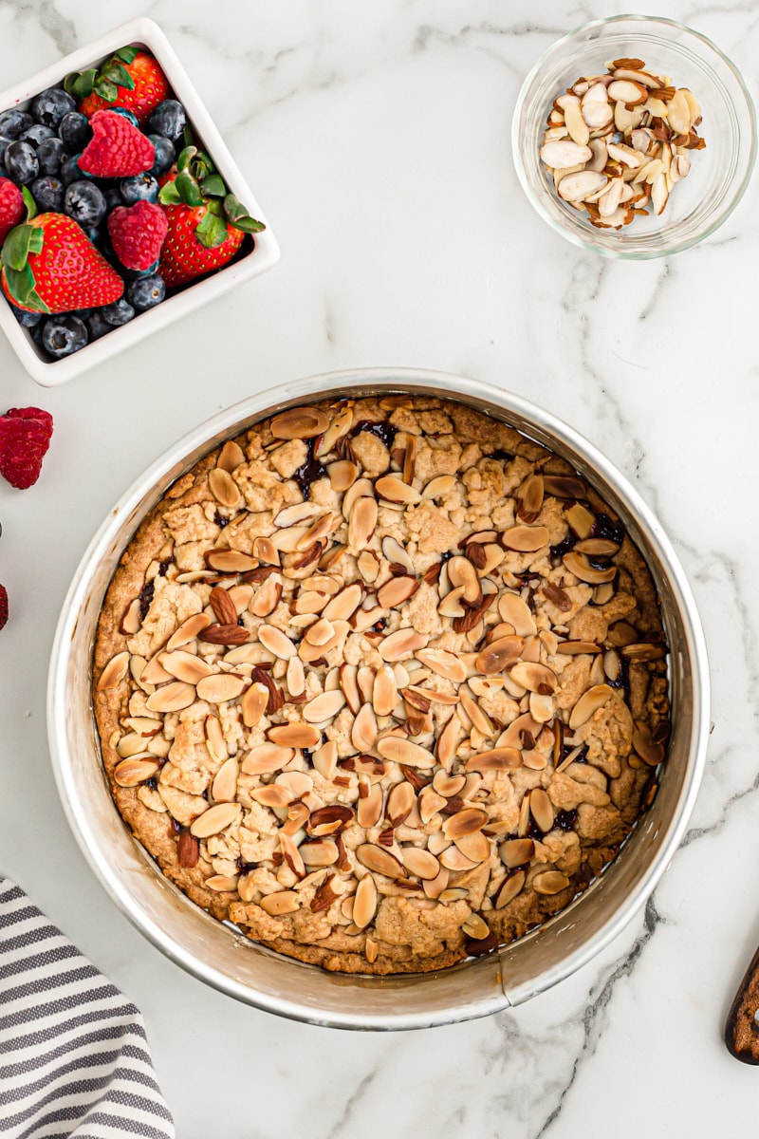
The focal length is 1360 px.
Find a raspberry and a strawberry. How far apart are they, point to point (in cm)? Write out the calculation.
Raspberry: at (116, 147), depth ≈ 49.0 cm
Strawberry: at (199, 220), depth ≈ 50.8 cm
Gap across the image ≈ 3.5 cm
Depth gap = 50.8 - 49.0 = 1.8 cm
Distance = sqrt(gap across the image^2 + depth gap^2) = sqrt(3.5^2 + 1.8^2) = 3.9 cm
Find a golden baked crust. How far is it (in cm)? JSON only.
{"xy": [380, 683], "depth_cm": 53.9}
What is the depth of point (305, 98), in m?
0.556
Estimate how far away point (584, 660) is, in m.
0.542
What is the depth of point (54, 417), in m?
0.555
